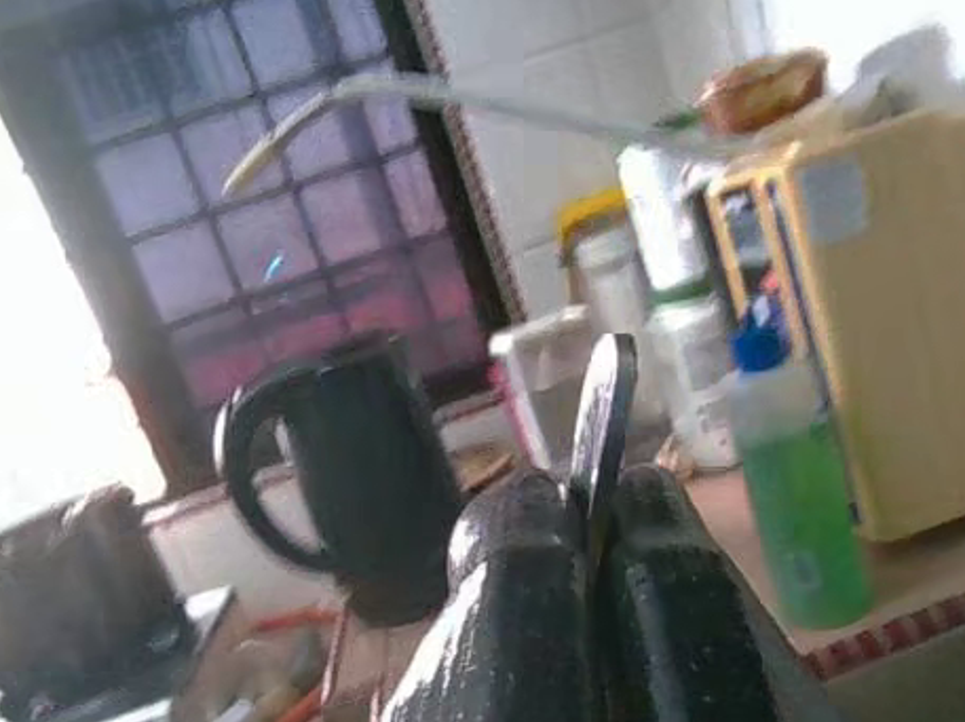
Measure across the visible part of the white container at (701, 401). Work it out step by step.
Actual size ≈ 17.6 cm
Edges: (680, 303), (716, 468)
Size in the image = sqrt((716 - 680)^2 + (468 - 303)^2) = 169 px
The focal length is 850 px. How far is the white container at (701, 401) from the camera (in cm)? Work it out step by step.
Depth = focal length * actual size / size in the image = 850 * 17.6 / 169 = 88.5 cm
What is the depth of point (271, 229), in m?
1.232
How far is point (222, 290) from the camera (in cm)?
124.0
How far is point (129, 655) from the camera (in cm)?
92.2
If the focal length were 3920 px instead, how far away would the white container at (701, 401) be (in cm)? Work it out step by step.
Depth = focal length * actual size / size in the image = 3920 * 17.6 / 169 = 408.2 cm
